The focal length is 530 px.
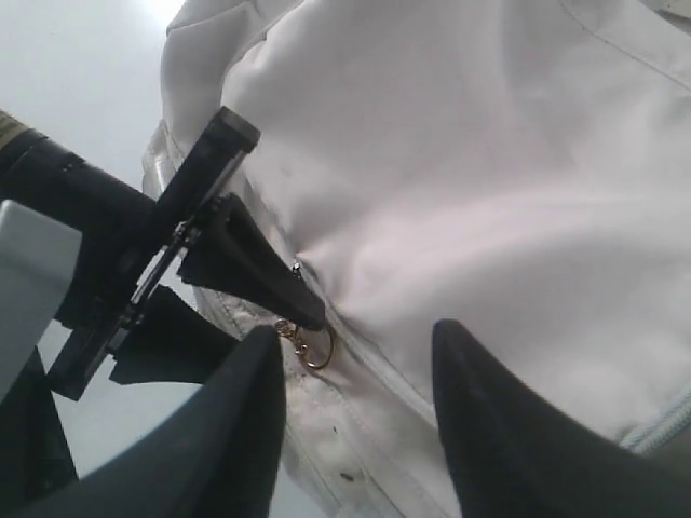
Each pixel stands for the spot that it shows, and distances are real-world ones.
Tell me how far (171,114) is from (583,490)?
1.151 feet

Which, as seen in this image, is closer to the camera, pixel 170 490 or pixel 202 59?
pixel 170 490

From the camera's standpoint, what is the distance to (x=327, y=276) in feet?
0.994

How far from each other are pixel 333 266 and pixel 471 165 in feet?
0.323

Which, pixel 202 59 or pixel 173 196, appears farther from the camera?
pixel 202 59

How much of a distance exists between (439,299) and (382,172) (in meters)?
0.095

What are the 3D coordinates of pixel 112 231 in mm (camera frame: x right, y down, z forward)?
(-95, -1, 219)

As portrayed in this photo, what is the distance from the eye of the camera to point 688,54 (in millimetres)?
290

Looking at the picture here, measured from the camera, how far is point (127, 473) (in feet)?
0.237

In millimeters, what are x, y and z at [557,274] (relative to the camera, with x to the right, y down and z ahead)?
(100, 19, 250)

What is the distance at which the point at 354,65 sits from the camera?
34.9 cm

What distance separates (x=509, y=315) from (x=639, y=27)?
0.626 ft

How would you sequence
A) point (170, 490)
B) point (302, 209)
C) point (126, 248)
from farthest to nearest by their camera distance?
point (302, 209), point (126, 248), point (170, 490)

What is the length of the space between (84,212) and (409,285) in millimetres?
154

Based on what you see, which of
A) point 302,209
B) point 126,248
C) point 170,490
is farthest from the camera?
point 302,209

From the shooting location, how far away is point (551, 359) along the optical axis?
24.2cm

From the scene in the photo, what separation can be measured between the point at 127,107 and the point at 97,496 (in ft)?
1.953

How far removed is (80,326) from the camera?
228mm

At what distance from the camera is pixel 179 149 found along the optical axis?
37.1cm

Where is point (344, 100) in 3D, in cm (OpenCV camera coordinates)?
(0.0, -8.6, 34.4)

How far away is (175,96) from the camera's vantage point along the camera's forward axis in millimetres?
364

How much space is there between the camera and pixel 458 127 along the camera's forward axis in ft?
1.051

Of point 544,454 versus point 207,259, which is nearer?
point 544,454
